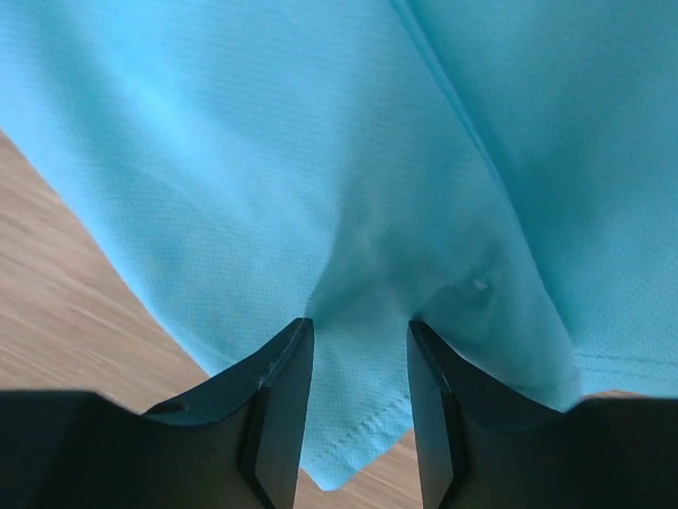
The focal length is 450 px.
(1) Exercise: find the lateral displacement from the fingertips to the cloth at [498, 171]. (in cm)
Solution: 3.7 centimetres to the right
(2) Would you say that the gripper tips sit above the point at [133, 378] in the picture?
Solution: Yes
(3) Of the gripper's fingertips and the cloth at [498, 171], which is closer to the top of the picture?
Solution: The cloth at [498, 171]
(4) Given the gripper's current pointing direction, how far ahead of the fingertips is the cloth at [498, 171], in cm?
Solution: Approximately 1.1 centimetres
